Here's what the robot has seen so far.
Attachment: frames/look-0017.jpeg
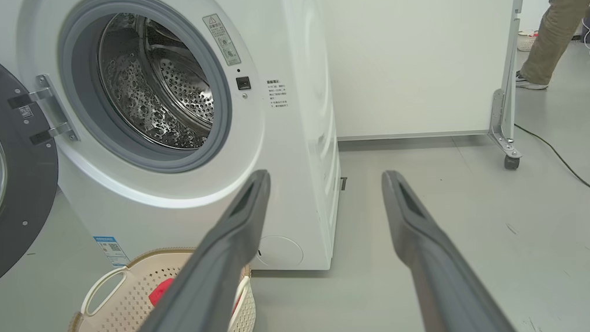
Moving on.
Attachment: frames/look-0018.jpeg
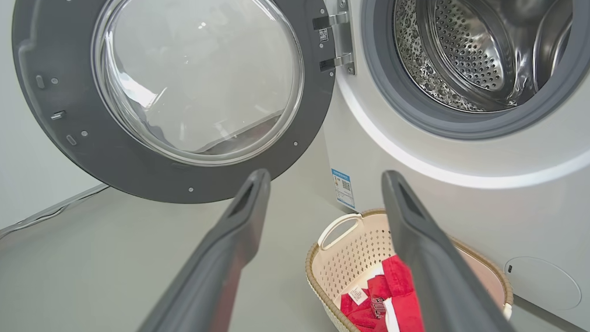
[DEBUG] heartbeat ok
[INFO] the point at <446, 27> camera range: 46 cm.
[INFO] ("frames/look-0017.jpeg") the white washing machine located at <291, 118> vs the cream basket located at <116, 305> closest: The white washing machine.
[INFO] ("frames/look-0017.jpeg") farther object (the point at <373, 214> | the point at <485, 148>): The point at <485, 148>.
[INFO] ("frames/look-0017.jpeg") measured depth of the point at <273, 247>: 62 cm.
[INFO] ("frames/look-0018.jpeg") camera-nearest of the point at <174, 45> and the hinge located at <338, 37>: The point at <174, 45>.
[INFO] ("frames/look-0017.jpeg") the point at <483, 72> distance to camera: 90 cm.
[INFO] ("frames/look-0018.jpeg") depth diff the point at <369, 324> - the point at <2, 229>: -50 cm.
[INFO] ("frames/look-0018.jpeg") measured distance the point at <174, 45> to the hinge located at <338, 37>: 28 cm.
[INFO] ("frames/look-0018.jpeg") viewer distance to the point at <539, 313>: 44 cm.
